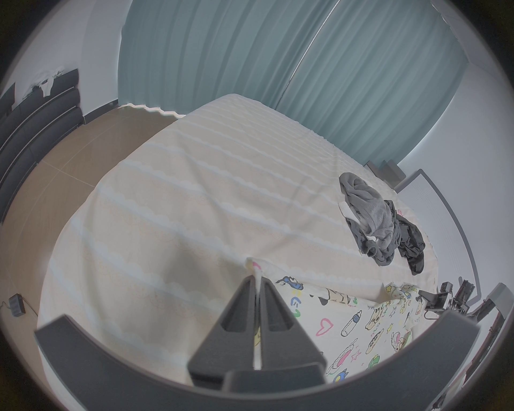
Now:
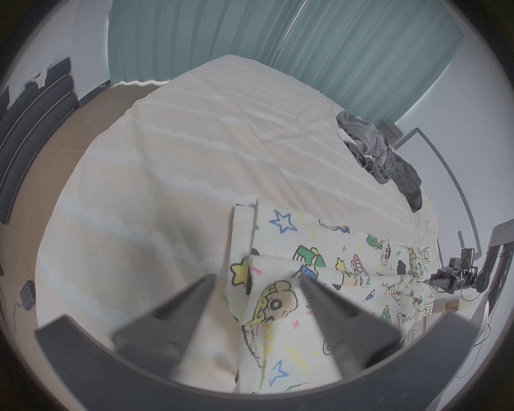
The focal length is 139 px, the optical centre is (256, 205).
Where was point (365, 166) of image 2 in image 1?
[367, 251]
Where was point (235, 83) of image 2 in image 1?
[224, 148]
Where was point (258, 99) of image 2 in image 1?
[246, 177]
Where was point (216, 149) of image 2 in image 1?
[172, 298]
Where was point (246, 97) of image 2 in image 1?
[230, 176]
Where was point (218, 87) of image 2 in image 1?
[198, 159]
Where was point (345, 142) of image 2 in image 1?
[347, 219]
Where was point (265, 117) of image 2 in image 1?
[248, 216]
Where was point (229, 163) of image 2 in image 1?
[187, 320]
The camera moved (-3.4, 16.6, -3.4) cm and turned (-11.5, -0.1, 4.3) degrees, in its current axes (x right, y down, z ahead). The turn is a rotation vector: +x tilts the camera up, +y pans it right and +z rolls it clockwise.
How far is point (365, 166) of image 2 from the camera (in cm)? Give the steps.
Match in image 1: (367, 251)
Lens distortion: too large to triangulate
Depth ~ 36.2 cm
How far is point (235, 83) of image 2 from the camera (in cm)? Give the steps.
Match in image 1: (224, 148)
Lens distortion: too large to triangulate
Depth ~ 33.9 cm
